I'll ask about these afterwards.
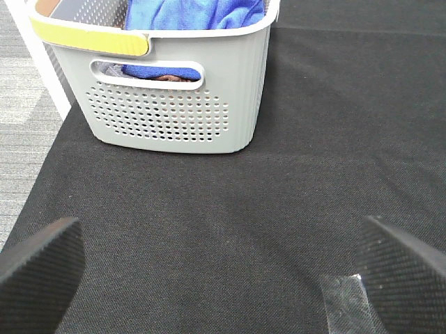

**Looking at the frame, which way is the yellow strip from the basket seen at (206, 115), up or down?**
up

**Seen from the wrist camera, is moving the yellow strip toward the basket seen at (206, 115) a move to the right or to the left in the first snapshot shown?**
right

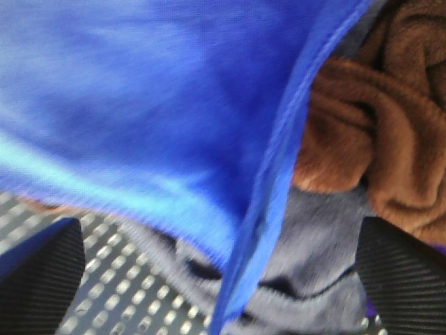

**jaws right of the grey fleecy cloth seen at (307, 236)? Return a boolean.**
false

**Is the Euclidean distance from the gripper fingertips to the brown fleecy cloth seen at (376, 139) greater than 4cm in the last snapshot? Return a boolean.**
true

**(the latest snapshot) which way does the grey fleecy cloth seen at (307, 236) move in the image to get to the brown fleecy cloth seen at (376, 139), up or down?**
up

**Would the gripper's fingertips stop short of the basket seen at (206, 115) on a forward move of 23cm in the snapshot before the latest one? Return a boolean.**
true

